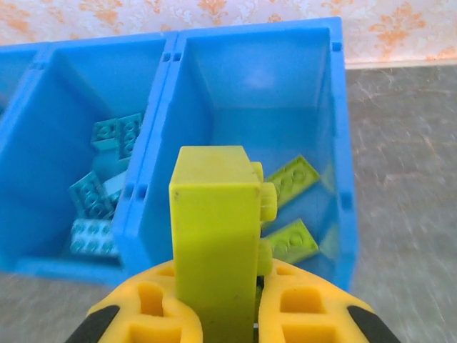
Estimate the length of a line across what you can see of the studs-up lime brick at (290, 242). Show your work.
Actual size ~ 3.3 cm
Edge pixels: (283, 228), (300, 260)
Apparent size = sqrt((300 - 283)**2 + (260 - 228)**2) = 36 px
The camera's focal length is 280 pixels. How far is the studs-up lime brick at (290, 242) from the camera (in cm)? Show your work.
Distance = focal length * actual size / apparent size = 280 * 3.3 / 36 = 25.7 cm
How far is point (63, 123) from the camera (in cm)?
31.3
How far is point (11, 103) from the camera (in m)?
0.27
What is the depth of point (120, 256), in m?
0.21
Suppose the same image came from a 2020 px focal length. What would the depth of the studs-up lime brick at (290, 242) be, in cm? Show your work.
Distance = focal length * actual size / apparent size = 2020 * 3.3 / 36 = 185.2 cm
